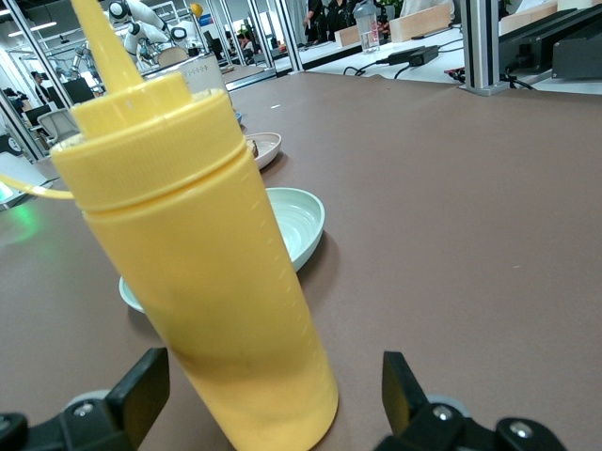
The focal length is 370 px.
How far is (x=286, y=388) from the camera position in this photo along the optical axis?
152mm

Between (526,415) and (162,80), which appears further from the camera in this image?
(526,415)

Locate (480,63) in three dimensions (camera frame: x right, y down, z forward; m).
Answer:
(0.287, -0.266, 0.586)

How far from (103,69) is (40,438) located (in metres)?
0.105

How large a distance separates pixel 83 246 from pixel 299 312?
0.474m

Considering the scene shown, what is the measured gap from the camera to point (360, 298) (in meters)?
0.262

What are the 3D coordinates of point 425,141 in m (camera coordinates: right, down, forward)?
(0.164, -0.115, 0.488)

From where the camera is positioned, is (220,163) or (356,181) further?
(356,181)

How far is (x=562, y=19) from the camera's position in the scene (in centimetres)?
69.2

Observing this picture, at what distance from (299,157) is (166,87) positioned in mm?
482

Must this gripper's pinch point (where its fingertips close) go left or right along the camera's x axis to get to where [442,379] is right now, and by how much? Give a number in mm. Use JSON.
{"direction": "right", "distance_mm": 84}

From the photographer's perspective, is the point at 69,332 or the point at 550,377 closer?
the point at 550,377

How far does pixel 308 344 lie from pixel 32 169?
1.080 meters

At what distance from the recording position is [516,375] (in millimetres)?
181

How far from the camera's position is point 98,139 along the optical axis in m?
0.095

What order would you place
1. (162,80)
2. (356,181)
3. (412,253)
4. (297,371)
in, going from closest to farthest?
(162,80) → (297,371) → (412,253) → (356,181)

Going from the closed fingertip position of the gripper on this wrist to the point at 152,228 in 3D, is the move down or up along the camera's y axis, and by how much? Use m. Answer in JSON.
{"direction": "up", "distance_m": 0.059}

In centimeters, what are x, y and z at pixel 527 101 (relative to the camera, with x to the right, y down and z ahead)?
(31.8, -17.8, 51.3)

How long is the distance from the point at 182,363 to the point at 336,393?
0.283 ft

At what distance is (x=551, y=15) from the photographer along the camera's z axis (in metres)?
0.742

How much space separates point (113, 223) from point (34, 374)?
27.4 cm

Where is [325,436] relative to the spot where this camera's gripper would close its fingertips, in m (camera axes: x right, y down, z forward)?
(0.022, 0.046, 0.018)

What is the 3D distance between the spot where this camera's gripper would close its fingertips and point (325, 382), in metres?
0.028

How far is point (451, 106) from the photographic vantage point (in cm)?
59.0

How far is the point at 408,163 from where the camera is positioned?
1.451 feet

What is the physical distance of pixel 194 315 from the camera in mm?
123

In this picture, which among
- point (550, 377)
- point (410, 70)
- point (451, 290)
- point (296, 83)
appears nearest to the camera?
point (550, 377)
